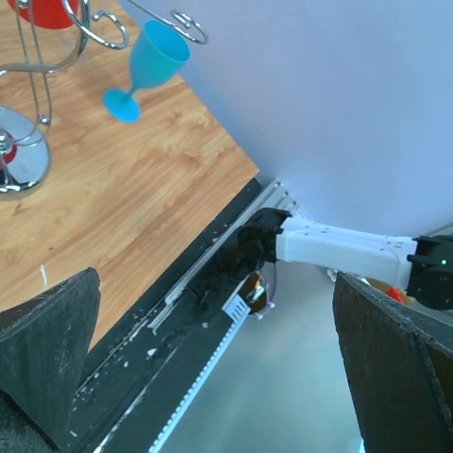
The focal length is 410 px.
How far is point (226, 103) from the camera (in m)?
0.93
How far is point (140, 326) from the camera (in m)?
0.59
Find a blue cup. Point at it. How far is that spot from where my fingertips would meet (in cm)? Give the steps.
Where the fingertips would meet: pixel (214, 278), depth ≈ 14.9 cm
Blue cup: pixel (161, 51), depth ≈ 68.2 cm
Ahead = object depth − fingertip depth = 68.2 − 14.9 = 53.3 cm
Right of the fingertips ≈ -9.3 cm
Down from the fingertips ≈ -31.8 cm
Distance = √(ahead² + right² + down²) = √(53.3² + (-9.3)² + (-31.8)²) = 62.8 cm
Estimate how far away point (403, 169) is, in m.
0.82
